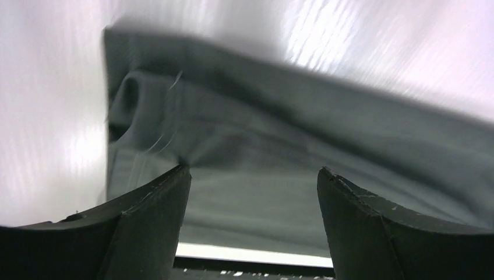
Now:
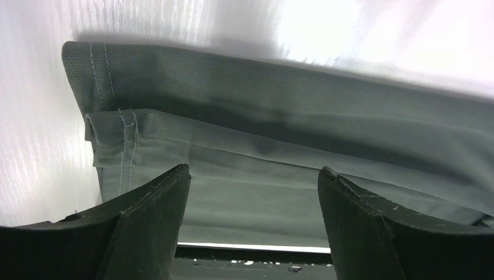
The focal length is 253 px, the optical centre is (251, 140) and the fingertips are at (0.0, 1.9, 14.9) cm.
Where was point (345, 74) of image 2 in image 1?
[346, 84]
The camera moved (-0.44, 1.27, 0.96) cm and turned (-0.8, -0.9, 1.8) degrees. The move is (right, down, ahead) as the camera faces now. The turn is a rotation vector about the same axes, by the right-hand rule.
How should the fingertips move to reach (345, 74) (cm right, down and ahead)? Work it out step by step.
Match in image 1: (346, 84)
Lens distortion: small
Without the rotation = (346, 84) rotated by (0.8, 0.9, -1.8) degrees = (349, 77)
Shift in x = 349 - 345 = 4 px, too small to triangulate
Estimated depth ≈ 15.7 cm
Right of the camera = (x - centre x) * depth / focal length = (345 - 251) * 15.7 / 253 = 5.8 cm
Down from the camera = (y - centre y) * depth / focal length = (74 - 140) * 15.7 / 253 = -4.1 cm
From the fingertips = (right, down, depth) - fingertips = (5.8, -4.1, 15.7) - (0.0, 1.9, 14.9) = (5.8, -6.0, 0.8) cm
Between the fingers? no
